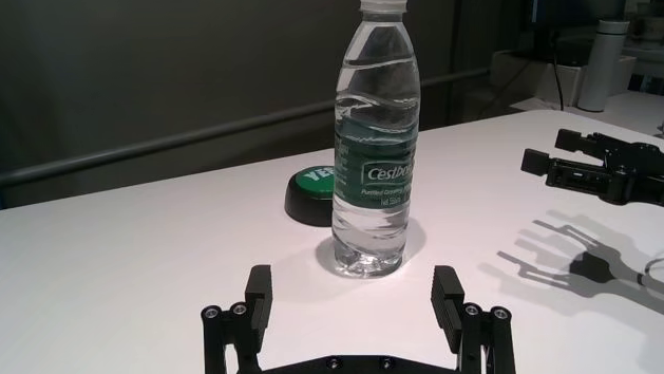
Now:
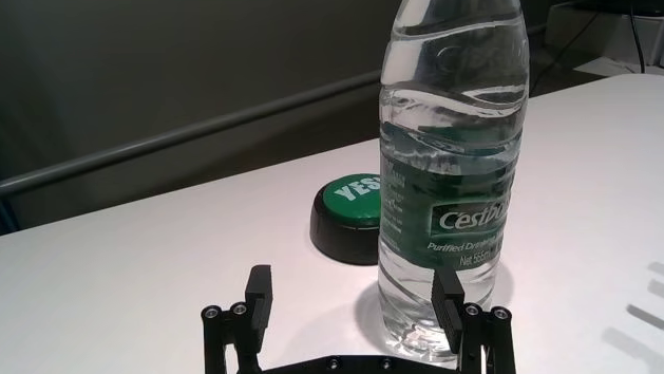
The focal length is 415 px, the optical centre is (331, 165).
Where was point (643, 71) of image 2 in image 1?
[562, 109]
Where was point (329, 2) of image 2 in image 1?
[306, 36]
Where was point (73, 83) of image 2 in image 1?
[78, 91]
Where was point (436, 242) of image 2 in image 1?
[366, 188]
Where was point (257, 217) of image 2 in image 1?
[244, 195]
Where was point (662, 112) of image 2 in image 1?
hidden
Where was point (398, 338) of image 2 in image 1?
[344, 266]
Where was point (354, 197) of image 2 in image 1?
[318, 178]
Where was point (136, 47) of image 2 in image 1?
[137, 63]
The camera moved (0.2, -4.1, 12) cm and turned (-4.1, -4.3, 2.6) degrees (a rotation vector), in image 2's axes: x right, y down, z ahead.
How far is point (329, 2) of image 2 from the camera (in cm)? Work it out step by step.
Match in image 1: (306, 36)
Lens distortion: small
With the camera's turn undone = (306, 36) rotated by (4.1, 4.3, -2.6) degrees = (330, 4)
Parallax in y = 4 − 2 = 2 px, too small to triangulate
Depth by eye ≈ 88.5 cm
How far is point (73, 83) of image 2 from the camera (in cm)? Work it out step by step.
Match in image 1: (78, 91)
Lens distortion: small
With the camera's turn undone = (78, 91) rotated by (4.1, 4.3, -2.6) degrees = (112, 74)
Parallax in x = 112 − 73 = 39 px
Pixels from centre = 112 − 331 = -219 px
Depth = (focal length × move right − pixels from centre × move ahead) / parallax = (415 × 0.2 − (-219) × 12) / 39 = (83 − (-2628)) / 39 = 2711 / 39 = 69.5 cm
